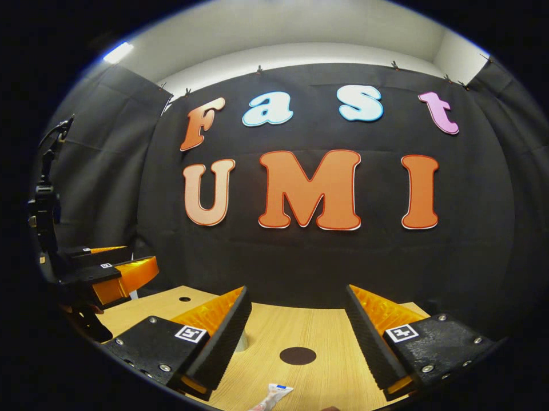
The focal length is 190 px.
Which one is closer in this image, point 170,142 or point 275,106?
point 275,106

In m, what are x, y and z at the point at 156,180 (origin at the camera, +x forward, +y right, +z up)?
(0.777, -0.604, 0.148)

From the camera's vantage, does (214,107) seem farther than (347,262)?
Yes

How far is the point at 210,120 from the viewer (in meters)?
0.779

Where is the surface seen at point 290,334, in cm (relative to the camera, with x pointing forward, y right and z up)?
(41.5, 3.3, -43.7)

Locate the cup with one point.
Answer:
(241, 342)

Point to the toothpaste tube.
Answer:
(273, 395)

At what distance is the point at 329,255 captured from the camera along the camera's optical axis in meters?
0.588

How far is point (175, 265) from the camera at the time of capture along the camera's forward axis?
755mm

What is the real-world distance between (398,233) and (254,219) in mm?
524

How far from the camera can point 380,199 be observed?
21.03 inches

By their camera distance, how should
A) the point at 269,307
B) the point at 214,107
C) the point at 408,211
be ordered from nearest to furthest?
the point at 408,211, the point at 269,307, the point at 214,107

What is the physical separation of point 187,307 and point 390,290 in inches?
31.04

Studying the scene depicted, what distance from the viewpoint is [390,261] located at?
1.708ft

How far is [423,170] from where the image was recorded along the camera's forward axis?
0.470 meters

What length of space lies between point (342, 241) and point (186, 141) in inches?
35.58

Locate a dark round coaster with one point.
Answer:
(297, 355)

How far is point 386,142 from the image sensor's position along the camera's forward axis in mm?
521

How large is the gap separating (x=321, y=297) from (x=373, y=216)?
15.48 inches

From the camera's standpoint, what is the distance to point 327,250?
59.0 cm
